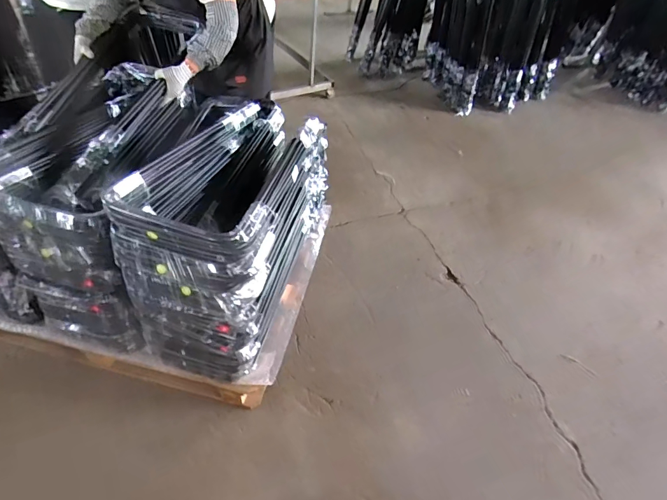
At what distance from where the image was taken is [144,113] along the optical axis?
128.3 centimetres

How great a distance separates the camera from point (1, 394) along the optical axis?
54.63 inches

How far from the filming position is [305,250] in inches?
66.09

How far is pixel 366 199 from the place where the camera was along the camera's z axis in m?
2.24

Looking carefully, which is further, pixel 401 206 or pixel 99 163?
pixel 401 206

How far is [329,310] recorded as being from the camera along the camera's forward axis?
5.448 ft

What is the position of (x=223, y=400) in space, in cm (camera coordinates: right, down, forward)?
(-37.6, 51.6, 134.7)

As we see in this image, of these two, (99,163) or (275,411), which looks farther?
(275,411)

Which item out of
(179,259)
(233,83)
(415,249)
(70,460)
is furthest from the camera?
(415,249)

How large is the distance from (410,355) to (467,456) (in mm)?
378

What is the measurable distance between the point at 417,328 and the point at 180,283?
38.42 inches

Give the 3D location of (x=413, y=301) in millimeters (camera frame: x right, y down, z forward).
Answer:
(333, 217, 1669)

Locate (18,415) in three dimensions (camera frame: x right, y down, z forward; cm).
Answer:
(-110.8, 58.4, 136.5)

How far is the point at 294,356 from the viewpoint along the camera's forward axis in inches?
59.14

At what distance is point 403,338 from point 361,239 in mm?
590

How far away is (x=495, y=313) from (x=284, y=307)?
896 millimetres

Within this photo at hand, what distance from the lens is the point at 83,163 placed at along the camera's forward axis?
1133 mm

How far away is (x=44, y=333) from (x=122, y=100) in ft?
2.87

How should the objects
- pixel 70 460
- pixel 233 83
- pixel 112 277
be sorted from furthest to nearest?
pixel 233 83, pixel 70 460, pixel 112 277

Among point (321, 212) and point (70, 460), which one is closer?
point (70, 460)

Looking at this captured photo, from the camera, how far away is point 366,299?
1708 mm

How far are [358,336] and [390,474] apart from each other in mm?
494

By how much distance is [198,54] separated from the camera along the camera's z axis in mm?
1340
